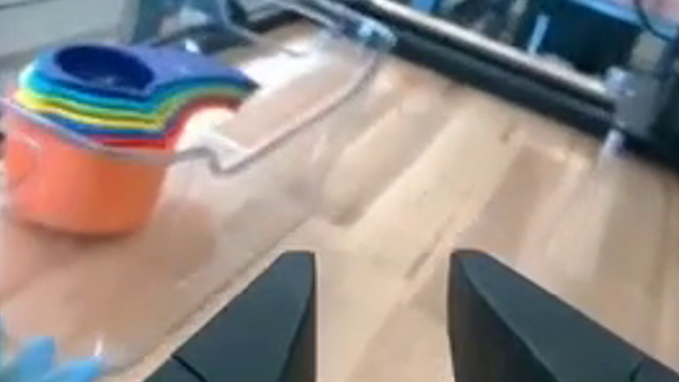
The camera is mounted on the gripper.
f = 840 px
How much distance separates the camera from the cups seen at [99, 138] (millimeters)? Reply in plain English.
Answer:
Along the camera's viewing axis, the cups seen at [99, 138] is 366 millimeters out.
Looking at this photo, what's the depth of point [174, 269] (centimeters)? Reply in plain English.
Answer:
The distance between the lens and point [174, 269] is 40.3 centimeters.
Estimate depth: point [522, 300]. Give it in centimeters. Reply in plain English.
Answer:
From the viewpoint of this photo, point [522, 300] is 9.0 centimeters away.
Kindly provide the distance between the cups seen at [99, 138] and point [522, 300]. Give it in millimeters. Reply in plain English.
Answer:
From the cups seen at [99, 138] to point [522, 300] it is 305 millimeters.
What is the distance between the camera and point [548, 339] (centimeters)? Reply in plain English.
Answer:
The camera sees point [548, 339] at a depth of 8.0 centimeters.
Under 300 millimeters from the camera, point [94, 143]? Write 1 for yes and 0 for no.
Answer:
0
